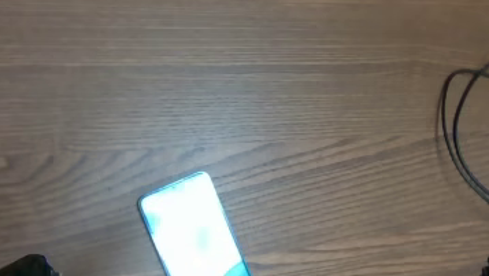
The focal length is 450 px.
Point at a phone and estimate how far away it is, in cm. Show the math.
Location: (182, 210)
Endpoints: (167, 273), (235, 244)
Size in the image = sqrt((235 - 167)^2 + (273 - 244)^2) = 74 px
Physical size ≈ 7.2 cm
Distance from the camera = focal length * physical size / size in the image = 450 * 7.2 / 74 = 43.8 cm
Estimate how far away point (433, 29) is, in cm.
63.5
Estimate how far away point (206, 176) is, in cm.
46.5
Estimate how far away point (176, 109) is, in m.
0.479
